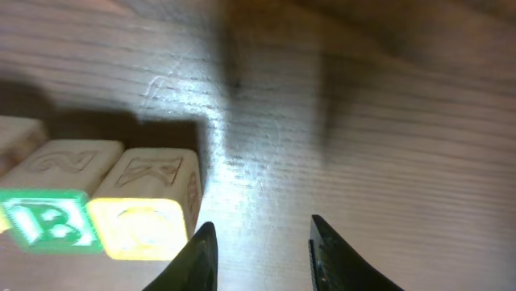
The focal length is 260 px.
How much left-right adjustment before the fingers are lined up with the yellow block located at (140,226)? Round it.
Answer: That's 4 centimetres to the left.
